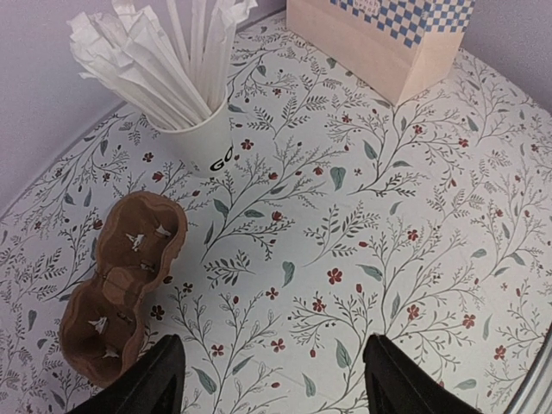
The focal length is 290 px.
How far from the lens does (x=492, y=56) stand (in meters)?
0.465

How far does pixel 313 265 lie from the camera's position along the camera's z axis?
30.7cm

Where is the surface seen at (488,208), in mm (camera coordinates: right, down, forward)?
(284, 7, 318)

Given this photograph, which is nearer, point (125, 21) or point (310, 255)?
point (125, 21)

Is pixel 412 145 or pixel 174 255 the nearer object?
pixel 174 255

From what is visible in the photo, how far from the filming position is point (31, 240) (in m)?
0.341

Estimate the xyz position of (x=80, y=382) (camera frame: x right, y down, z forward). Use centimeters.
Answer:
(-23.2, 21.6, 25.5)

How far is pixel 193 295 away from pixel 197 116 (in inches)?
7.31

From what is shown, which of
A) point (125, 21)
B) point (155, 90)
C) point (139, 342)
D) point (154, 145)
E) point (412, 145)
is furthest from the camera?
point (154, 145)

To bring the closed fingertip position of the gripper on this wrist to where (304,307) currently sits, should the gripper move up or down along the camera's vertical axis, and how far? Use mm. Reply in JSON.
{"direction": "down", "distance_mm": 56}

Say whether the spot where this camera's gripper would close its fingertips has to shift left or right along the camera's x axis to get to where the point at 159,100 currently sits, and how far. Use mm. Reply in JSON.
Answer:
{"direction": "left", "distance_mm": 85}

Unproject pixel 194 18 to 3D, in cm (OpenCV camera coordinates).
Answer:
(-6.1, -14.3, 19.2)

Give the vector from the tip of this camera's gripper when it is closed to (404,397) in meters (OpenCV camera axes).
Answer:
(0.034, -0.001, -0.033)

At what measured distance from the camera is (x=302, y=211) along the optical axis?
0.334 metres

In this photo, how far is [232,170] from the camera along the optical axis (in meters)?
0.366

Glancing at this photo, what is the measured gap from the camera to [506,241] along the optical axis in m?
0.295

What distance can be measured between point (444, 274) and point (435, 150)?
0.173 metres

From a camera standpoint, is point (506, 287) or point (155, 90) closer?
point (155, 90)

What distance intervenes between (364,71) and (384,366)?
0.431 m

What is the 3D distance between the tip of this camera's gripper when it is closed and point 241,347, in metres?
0.206

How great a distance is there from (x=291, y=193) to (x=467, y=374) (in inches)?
11.74

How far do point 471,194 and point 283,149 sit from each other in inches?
10.19

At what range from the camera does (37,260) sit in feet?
1.071

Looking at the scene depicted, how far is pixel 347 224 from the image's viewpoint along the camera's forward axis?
1.064 feet

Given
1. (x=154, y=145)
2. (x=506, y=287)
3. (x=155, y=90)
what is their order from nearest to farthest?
(x=155, y=90)
(x=506, y=287)
(x=154, y=145)

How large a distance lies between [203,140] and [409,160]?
25.8cm

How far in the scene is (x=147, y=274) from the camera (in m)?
0.298
